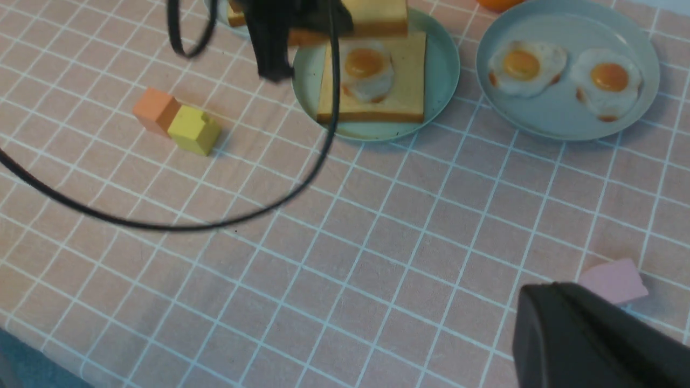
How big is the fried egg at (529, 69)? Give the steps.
Real size ≈ 7.8 cm
Opposite edges: (489, 67), (562, 71)
Size in pixels = √((562 - 489)² + (71 - 67)²) = 73 px
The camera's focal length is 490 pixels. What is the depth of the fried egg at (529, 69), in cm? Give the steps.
Depth = focal length × real size / size in pixels = 490 × 7.8 / 73 = 52.4 cm
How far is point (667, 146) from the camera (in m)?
0.493
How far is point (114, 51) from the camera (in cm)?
61.8
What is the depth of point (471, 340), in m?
0.435
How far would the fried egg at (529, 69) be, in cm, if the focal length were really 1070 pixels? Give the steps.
Depth = focal length × real size / size in pixels = 1070 × 7.8 / 73 = 114.3 cm
